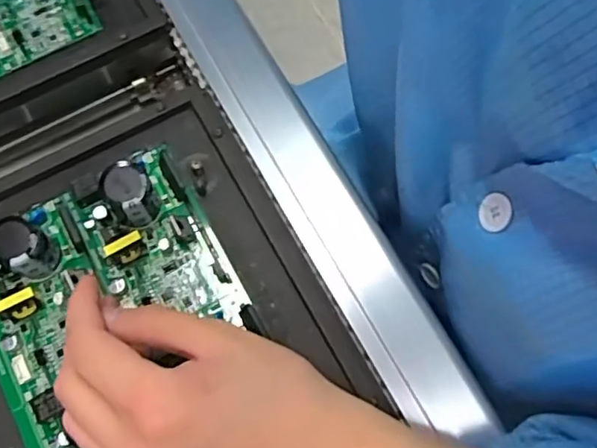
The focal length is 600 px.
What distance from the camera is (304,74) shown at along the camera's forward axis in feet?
4.547

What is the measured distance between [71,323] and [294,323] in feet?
0.494

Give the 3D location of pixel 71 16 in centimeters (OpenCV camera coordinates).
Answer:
(-16.1, -14.7, 40.9)

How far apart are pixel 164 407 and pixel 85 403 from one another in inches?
1.48

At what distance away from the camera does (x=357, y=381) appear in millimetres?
346

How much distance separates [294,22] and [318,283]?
43.39 inches

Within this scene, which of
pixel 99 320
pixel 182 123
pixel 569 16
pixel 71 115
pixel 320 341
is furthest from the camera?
pixel 71 115

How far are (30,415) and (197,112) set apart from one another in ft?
0.693

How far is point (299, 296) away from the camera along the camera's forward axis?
368mm

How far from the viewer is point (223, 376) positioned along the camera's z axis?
0.235m

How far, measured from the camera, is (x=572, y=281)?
0.825 feet

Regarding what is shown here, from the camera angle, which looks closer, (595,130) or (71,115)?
(595,130)

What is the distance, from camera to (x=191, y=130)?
1.279ft

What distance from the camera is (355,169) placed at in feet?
1.700

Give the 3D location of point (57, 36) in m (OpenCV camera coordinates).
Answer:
(-0.170, -0.132, 0.406)

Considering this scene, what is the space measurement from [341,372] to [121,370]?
154 mm

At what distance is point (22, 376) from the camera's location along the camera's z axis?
339 mm

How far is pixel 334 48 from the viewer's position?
128.9 cm

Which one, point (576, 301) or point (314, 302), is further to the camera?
point (314, 302)

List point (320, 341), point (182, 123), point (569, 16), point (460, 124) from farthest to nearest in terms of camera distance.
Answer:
point (182, 123) > point (320, 341) > point (460, 124) > point (569, 16)

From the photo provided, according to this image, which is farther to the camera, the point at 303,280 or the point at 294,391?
the point at 303,280

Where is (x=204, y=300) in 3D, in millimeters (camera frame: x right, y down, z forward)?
(-58, 46, 360)
